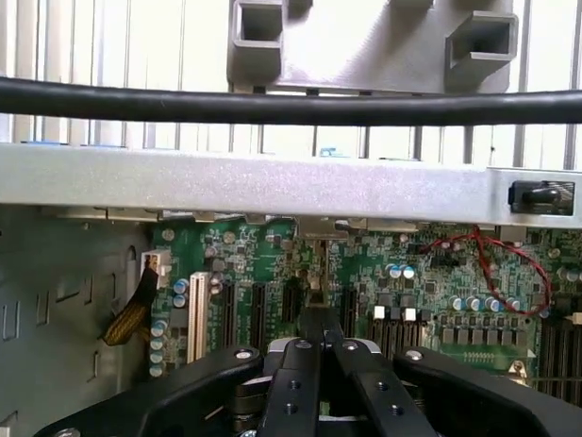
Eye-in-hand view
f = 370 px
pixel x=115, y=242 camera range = 22 centimeters
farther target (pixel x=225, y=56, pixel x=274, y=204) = pixel x=225, y=56
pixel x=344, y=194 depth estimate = 10 centimeters
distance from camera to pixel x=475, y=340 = 25 centimeters
